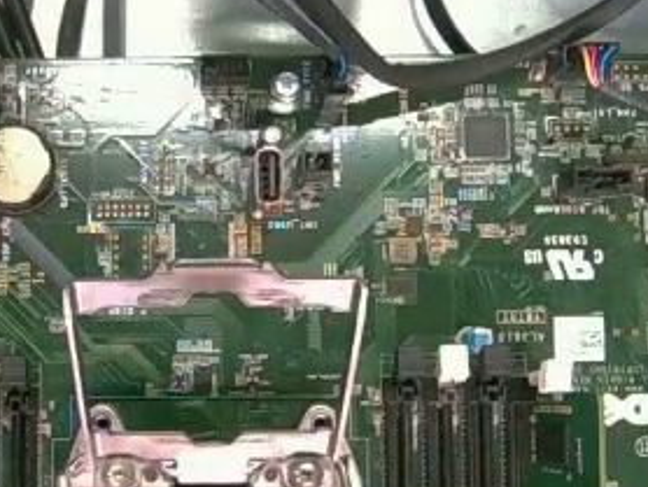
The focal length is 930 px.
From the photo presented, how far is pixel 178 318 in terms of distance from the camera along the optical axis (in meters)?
0.234

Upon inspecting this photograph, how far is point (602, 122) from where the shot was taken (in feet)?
0.851

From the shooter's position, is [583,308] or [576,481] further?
[583,308]

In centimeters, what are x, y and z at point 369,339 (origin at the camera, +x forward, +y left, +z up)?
(24.2, -1.1, -2.5)

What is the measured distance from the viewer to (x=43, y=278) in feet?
0.758

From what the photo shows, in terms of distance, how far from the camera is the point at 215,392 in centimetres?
23.2

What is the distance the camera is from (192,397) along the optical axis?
231 mm

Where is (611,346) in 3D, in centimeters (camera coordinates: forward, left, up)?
(24.9, -7.2, -2.7)

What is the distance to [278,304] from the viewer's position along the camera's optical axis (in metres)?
0.238

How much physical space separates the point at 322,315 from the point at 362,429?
3.1cm

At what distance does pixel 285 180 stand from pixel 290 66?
0.031m

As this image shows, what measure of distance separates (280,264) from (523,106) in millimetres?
76

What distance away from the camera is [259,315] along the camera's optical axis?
0.237m

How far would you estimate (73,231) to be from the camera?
234 millimetres

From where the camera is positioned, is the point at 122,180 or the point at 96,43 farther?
the point at 96,43

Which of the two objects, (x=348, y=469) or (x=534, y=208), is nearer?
(x=348, y=469)

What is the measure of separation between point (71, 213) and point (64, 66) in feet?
0.129
